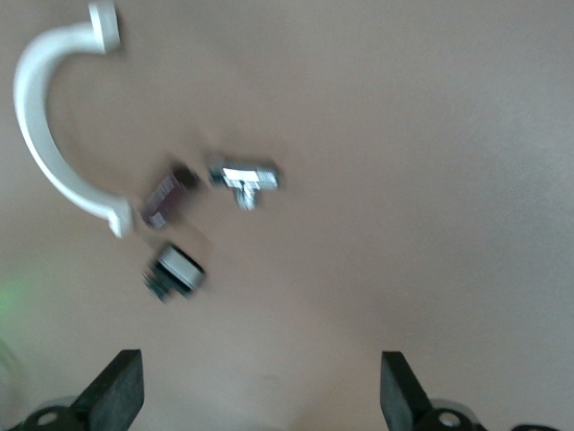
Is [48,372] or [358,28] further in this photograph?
[48,372]

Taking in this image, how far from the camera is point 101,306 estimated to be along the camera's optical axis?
18.87 inches

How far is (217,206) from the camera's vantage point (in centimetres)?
38.4

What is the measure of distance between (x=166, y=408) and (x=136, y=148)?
1.227 feet

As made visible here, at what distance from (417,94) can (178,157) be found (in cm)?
21.0

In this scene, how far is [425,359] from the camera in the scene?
423 mm

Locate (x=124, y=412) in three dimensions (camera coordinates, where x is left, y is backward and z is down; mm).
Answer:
(55, -135, 67)

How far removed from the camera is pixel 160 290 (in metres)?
0.42

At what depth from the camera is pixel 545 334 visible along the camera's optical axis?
0.38m

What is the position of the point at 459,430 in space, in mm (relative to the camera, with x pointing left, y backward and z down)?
(-43, -99, 53)

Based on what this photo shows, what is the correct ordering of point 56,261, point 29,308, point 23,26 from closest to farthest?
point 23,26 < point 56,261 < point 29,308

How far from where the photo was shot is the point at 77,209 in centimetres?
41.7

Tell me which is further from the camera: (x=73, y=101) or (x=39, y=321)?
(x=39, y=321)

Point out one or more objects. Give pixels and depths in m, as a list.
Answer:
- chrome fitting (244,177): 0.343 m
- white curved clip (33,120): 0.363 m

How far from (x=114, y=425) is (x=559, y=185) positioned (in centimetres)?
34.2

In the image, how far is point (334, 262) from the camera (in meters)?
0.39

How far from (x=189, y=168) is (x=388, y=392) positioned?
283 millimetres

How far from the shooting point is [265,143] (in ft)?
1.13
